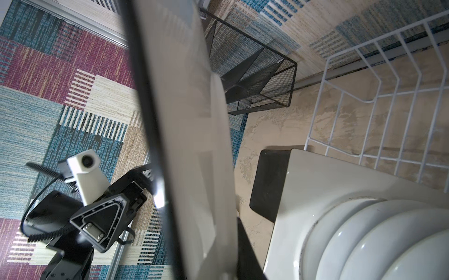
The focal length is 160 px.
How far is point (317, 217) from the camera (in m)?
0.180
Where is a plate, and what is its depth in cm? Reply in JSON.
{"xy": [376, 213], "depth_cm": 16.8}
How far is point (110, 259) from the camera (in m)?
0.644
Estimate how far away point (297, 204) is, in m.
0.189
